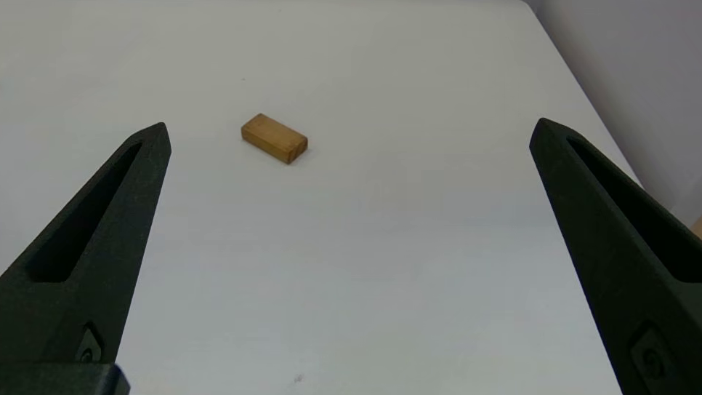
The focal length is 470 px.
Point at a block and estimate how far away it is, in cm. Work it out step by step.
Position in the image: (277, 139)
Edge pixels: (246, 123), (301, 153)
Span in the image = sqrt((301 - 246)**2 + (153 - 123)**2) = 63 px
Physical span ~ 6.1 cm
Depth = focal length * physical span / span in the image = 470 * 6.1 / 63 = 45.5 cm
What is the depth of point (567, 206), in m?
0.10
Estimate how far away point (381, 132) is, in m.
0.47
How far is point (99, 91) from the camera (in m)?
0.52
